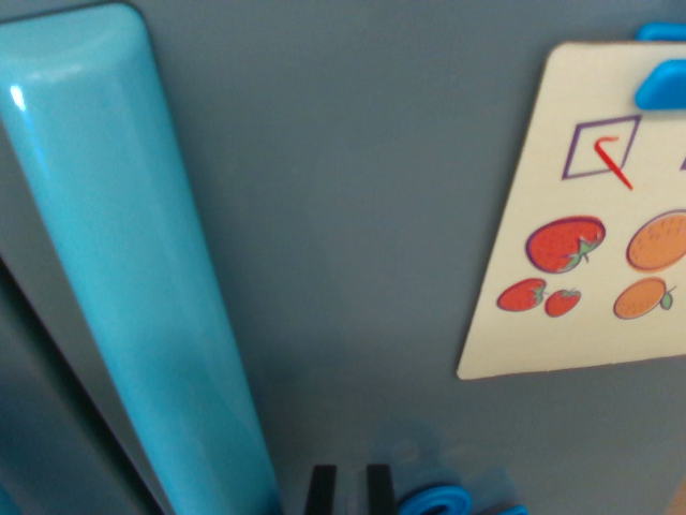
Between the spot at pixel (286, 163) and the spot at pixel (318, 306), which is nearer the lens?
The spot at pixel (286, 163).
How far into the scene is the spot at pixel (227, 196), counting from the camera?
0.112 meters.
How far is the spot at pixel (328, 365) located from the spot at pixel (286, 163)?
0.051 meters.
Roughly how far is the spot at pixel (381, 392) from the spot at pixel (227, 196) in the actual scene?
0.064 meters.
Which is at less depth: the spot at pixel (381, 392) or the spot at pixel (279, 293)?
The spot at pixel (279, 293).
